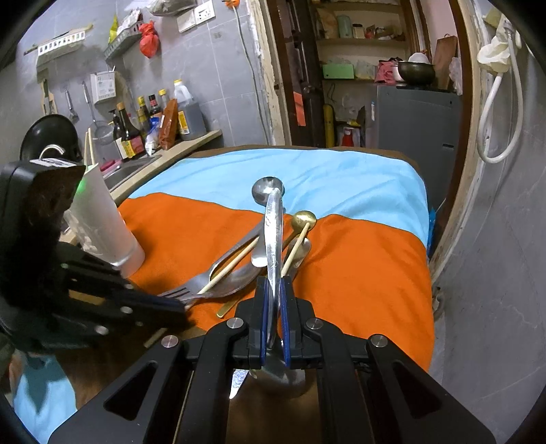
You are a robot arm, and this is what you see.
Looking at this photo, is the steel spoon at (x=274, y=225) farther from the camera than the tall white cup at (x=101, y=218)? no
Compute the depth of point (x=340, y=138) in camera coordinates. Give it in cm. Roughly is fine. 158 centimeters
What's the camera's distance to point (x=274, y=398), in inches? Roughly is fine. 4 inches
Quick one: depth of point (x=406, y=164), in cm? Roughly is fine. 26 centimeters
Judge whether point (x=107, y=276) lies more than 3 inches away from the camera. yes
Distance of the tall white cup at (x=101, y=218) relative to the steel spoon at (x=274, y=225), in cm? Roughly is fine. 19 centimeters
